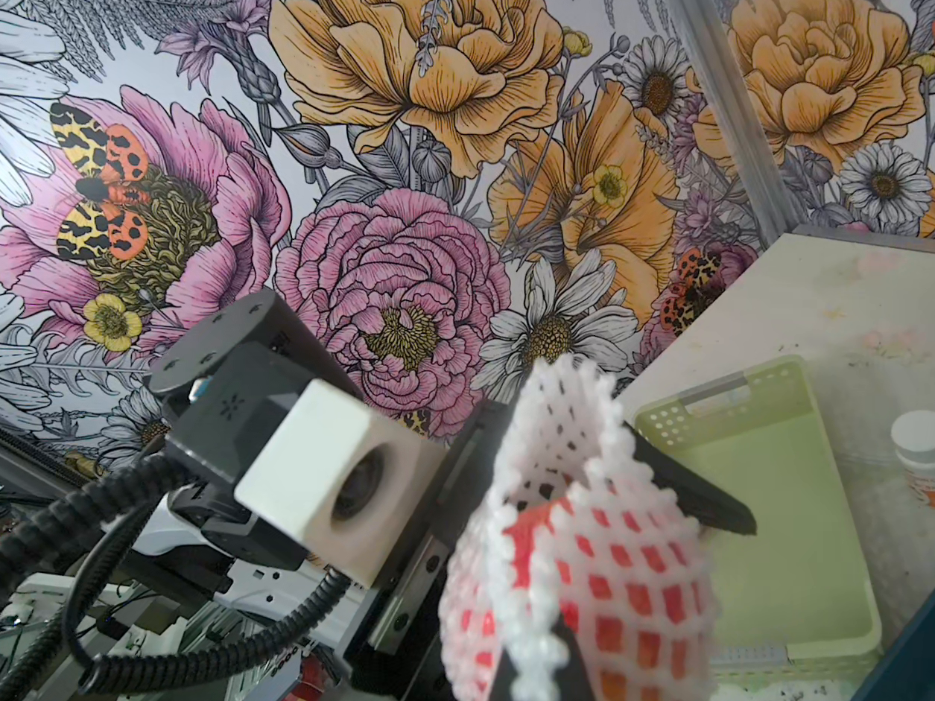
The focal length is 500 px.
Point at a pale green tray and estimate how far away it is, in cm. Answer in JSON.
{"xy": [741, 427], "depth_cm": 61.5}
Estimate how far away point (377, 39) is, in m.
0.60
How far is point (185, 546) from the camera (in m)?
0.42
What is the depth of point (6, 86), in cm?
50.1
